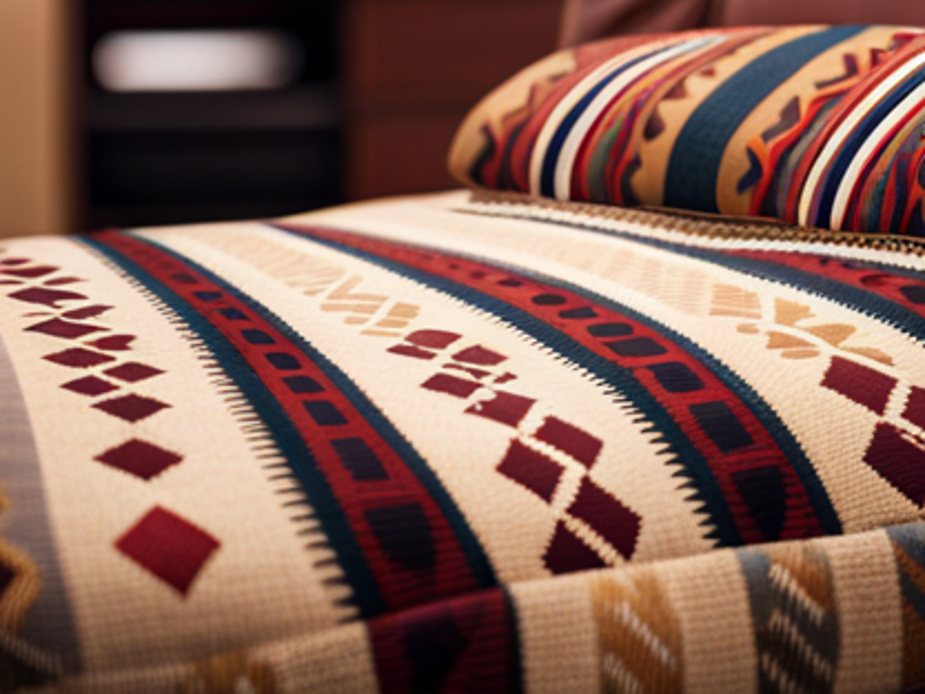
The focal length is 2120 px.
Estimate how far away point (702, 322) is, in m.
1.899
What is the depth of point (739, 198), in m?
2.104
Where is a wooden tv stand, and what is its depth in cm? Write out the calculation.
Location: (305, 125)
Endpoints: (74, 125), (557, 27)
Apparent size = √((557 − 74)² + (125 − 27)²) = 493 px
Actual size ≈ 101.7 cm
Distance = focal length × actual size / apparent size = 2120 × 101.7 / 493 = 437.3 cm
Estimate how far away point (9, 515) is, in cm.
169.8
